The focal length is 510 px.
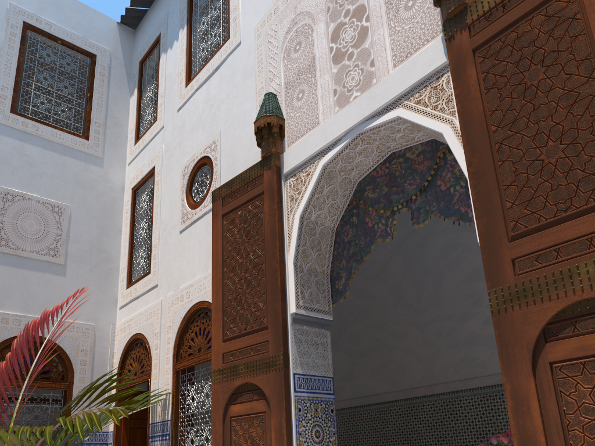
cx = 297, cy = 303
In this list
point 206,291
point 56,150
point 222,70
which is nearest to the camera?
point 206,291

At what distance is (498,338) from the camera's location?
1.64 metres

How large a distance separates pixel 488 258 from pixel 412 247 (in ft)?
10.9

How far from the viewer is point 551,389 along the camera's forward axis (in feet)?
4.93

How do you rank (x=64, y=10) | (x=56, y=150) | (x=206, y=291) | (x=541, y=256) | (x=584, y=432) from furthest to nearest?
(x=64, y=10)
(x=56, y=150)
(x=206, y=291)
(x=541, y=256)
(x=584, y=432)

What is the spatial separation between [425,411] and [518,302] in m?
3.15

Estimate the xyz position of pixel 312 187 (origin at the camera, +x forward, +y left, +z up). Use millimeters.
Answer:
(2600, -79, 593)

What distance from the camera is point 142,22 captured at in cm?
518

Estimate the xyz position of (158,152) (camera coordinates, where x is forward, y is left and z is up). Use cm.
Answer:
(425, 116, 126)

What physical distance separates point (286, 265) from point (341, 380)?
3.01m

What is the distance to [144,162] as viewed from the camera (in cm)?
447

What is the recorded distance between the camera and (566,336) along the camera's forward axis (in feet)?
4.91

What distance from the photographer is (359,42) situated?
251 centimetres

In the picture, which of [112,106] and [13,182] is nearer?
[13,182]

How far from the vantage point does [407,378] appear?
4.78 metres

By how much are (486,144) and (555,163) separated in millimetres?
271

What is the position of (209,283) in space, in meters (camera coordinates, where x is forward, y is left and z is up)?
(3.25, 0.56, 0.13)

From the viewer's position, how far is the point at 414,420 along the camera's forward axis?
15.2 ft

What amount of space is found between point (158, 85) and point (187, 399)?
9.44ft

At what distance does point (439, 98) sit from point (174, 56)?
10.1 feet

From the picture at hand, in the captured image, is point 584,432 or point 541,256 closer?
point 584,432

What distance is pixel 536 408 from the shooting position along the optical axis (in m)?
1.51

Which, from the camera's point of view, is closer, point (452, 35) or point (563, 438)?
point (563, 438)
